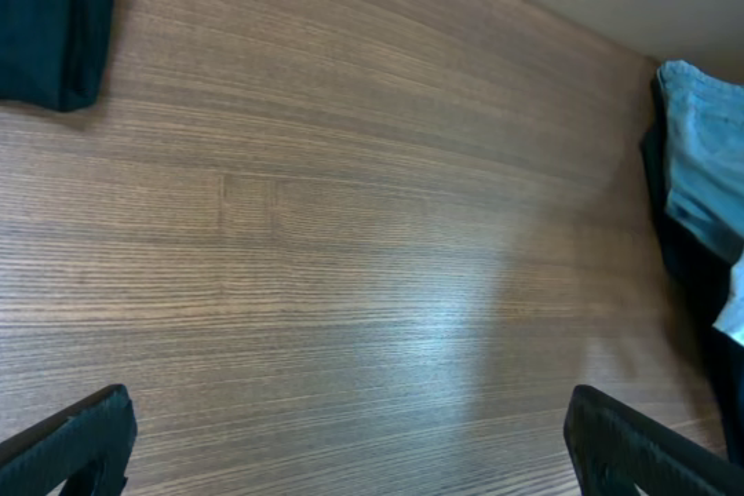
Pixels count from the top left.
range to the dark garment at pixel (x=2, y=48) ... 21.7 centimetres.
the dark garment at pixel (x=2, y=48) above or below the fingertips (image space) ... Above.
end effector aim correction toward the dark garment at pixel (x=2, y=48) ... Left 17.2 centimetres, up 6.5 centimetres.
